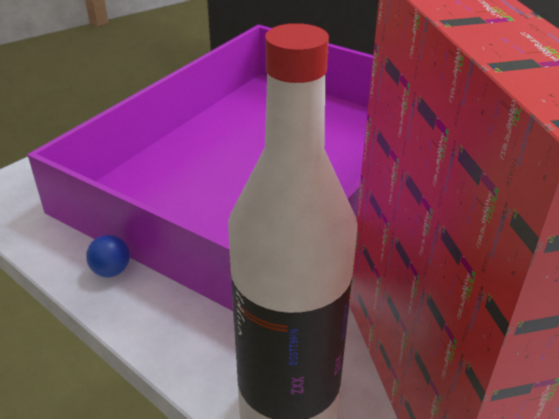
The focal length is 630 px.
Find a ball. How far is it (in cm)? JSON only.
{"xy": [107, 256], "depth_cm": 57.1}
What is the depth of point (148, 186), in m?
0.706
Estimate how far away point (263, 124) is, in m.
0.813
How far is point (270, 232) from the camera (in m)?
0.338
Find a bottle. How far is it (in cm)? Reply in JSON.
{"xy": [292, 245], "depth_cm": 33.7}
